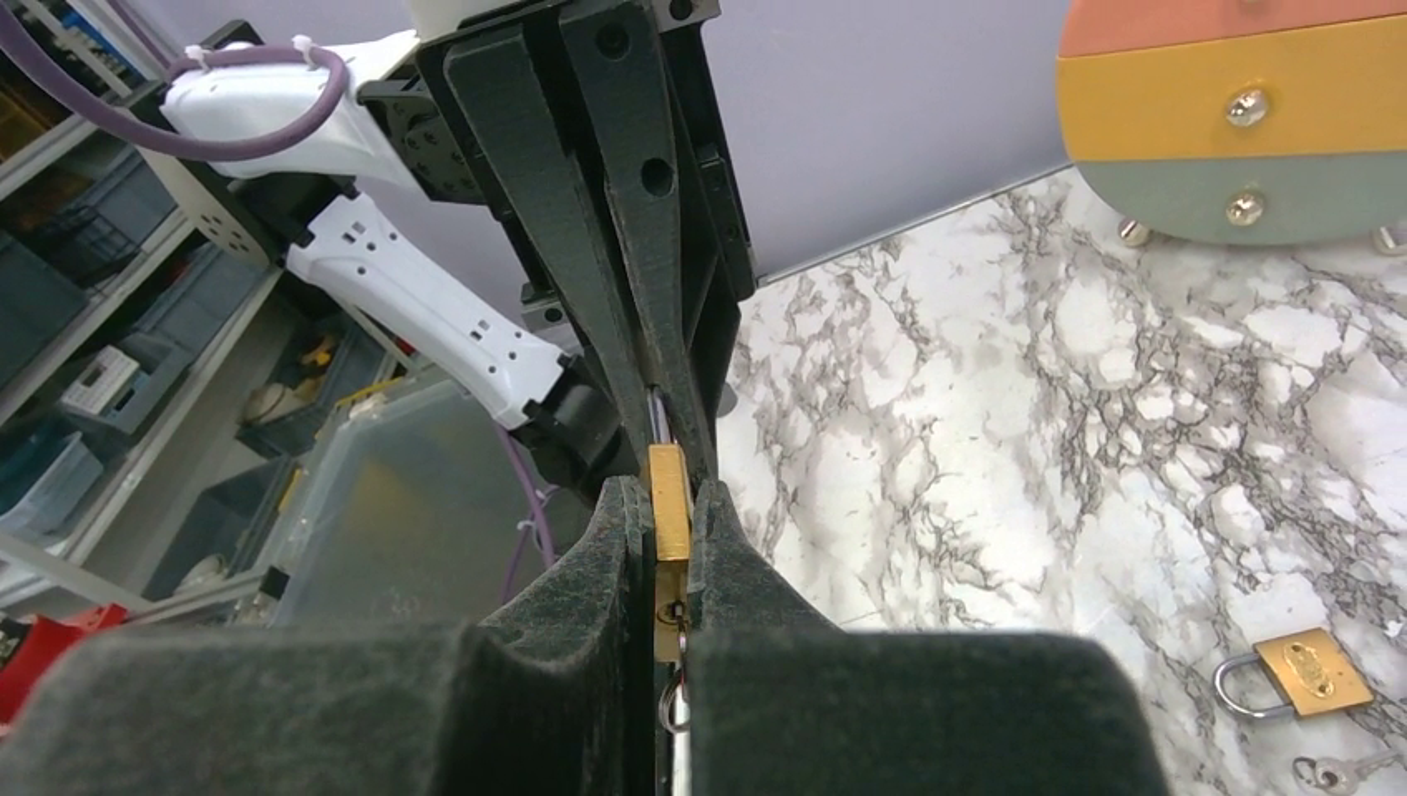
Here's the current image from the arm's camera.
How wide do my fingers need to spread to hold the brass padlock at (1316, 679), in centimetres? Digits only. 3.8
